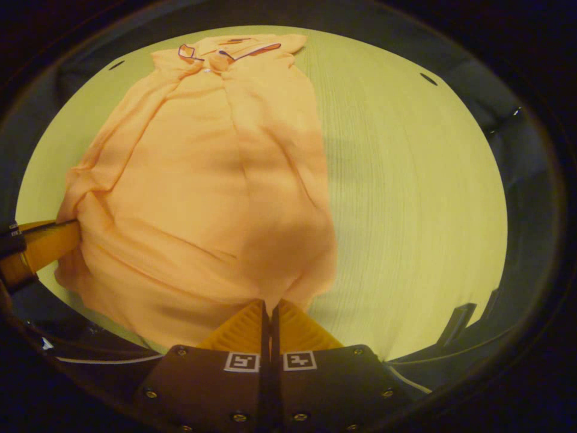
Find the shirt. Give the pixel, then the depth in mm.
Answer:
(208, 192), 133 mm

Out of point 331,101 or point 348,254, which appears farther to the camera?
point 331,101

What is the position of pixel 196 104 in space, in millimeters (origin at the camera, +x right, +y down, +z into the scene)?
(-88, -129, 145)

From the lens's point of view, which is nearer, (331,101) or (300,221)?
(300,221)

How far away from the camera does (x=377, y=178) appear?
0.155 metres

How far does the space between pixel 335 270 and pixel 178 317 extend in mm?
133

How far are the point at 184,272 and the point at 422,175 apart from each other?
0.799 feet

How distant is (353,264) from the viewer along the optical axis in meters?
0.139

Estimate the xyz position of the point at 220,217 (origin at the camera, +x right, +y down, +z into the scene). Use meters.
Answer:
(-0.048, 0.001, 0.131)

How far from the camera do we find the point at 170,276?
0.119 m

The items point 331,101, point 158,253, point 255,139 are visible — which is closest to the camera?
point 158,253

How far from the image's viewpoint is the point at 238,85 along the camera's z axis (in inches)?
6.30

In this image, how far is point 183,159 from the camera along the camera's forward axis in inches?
5.32

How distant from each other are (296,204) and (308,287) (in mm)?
69

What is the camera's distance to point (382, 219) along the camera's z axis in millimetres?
149

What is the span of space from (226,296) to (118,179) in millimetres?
156

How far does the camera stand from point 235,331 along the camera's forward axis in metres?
0.087

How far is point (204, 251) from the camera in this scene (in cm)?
12.6
